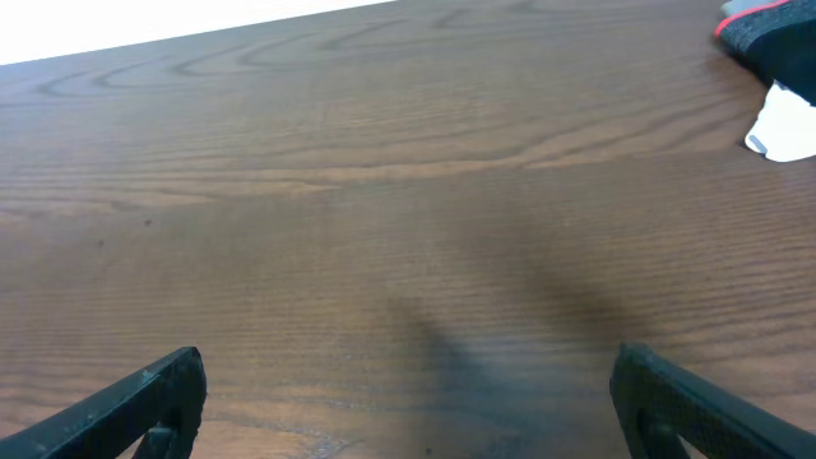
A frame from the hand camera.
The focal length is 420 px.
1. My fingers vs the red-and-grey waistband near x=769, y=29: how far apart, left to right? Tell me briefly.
Something like 0.279 m to the right.
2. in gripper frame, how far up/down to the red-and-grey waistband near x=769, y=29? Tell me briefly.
Shift 0.078 m up.
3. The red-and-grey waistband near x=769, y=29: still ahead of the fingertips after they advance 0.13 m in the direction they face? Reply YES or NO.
YES
